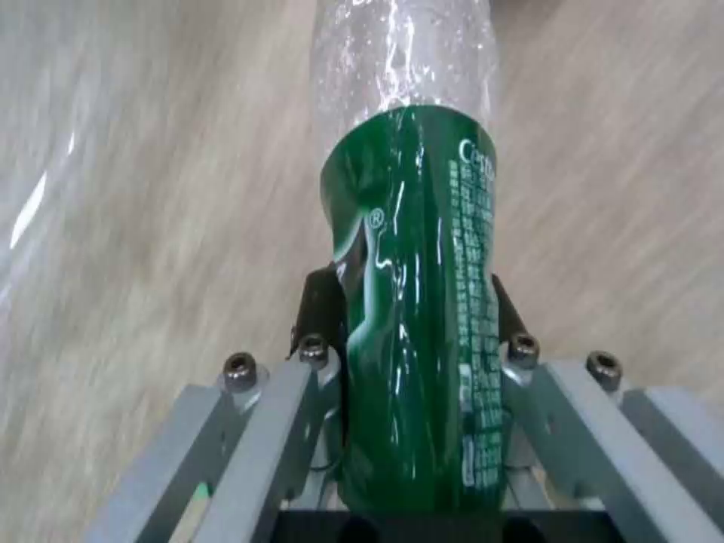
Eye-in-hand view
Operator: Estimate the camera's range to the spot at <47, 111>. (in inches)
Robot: 9.6 in.
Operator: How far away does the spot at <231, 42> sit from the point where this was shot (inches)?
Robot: Looks like 9.5 in.
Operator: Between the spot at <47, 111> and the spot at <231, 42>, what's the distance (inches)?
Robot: It's about 5.1 in.
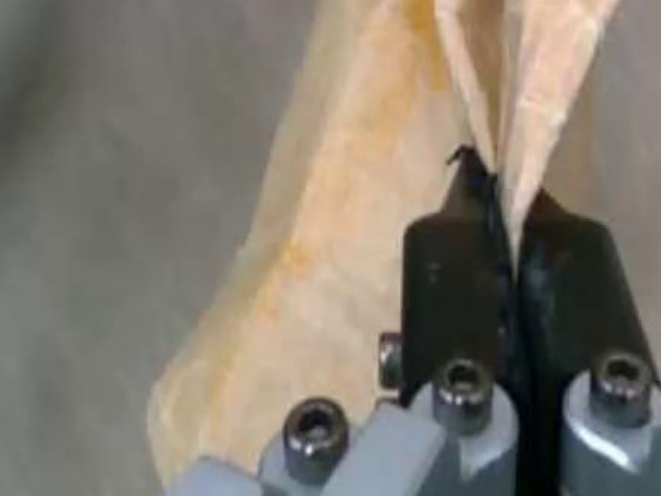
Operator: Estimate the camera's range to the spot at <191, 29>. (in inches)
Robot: 17.9 in.
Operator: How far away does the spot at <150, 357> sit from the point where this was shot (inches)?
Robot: Looks like 14.8 in.
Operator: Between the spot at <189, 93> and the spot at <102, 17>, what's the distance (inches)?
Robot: It's about 3.2 in.
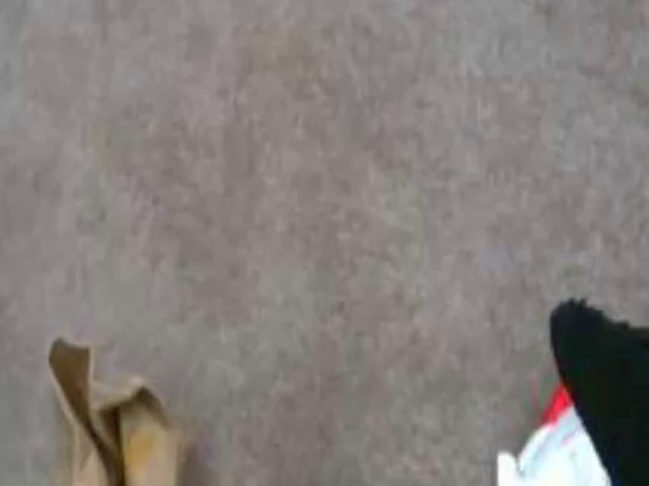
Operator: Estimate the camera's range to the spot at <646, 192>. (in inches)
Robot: 16.1 in.
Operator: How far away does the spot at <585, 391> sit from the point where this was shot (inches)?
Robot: Looks like 4.9 in.
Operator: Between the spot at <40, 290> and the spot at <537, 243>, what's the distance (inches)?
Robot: It's about 11.0 in.
